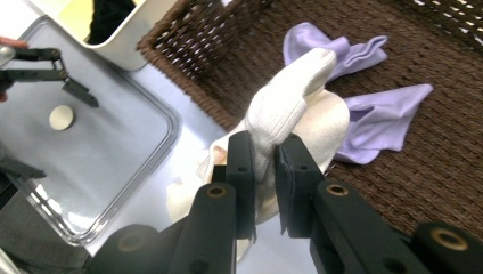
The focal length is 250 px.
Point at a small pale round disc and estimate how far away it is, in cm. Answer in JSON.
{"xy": [62, 117], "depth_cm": 33.2}
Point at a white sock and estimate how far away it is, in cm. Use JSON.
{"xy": [291, 105], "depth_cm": 9.6}
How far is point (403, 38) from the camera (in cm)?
29.4
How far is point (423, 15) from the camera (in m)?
0.29
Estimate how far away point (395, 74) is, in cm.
28.7
